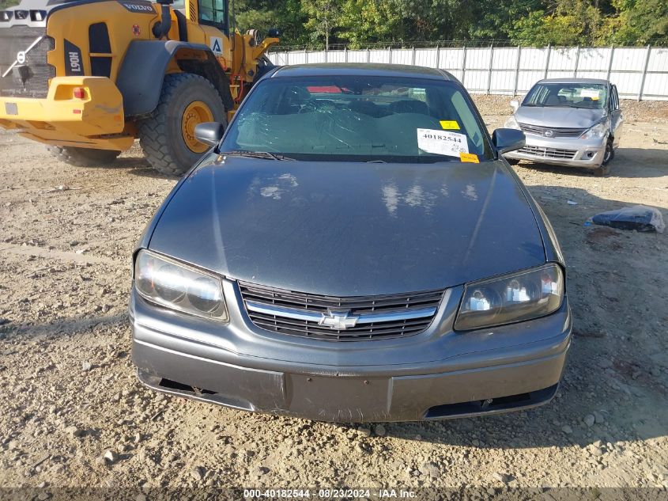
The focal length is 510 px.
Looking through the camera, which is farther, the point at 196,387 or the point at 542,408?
the point at 542,408

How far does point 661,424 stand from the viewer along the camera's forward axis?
235cm

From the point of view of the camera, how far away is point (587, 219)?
5.43 m

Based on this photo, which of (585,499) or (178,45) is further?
(178,45)

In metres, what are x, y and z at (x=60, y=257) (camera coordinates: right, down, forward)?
(-2.21, 0.06, 4.09)

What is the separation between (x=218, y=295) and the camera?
75.2 inches

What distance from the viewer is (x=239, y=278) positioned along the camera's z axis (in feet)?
6.21

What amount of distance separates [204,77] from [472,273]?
6.45m

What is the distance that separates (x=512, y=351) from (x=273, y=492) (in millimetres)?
1051

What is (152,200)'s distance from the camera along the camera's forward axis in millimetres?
5648

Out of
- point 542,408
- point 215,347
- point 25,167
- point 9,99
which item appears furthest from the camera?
point 25,167

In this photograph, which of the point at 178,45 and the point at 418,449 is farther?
the point at 178,45

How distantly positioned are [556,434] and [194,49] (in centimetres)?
637

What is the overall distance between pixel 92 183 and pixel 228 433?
5.22 m

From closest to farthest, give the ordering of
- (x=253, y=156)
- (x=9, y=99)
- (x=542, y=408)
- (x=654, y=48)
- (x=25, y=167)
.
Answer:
(x=542, y=408), (x=253, y=156), (x=9, y=99), (x=25, y=167), (x=654, y=48)

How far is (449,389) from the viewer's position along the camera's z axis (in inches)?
72.4

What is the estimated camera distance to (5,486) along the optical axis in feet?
6.31

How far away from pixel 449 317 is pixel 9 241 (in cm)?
417

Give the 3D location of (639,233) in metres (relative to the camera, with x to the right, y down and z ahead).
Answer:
(3.03, -0.16, 5.02)

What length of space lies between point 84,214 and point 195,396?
3855 mm

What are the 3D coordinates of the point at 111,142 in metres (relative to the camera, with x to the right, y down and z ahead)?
(-2.57, -1.25, 5.85)

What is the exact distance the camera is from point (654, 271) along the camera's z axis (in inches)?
162

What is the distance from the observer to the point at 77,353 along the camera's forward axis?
2793 millimetres
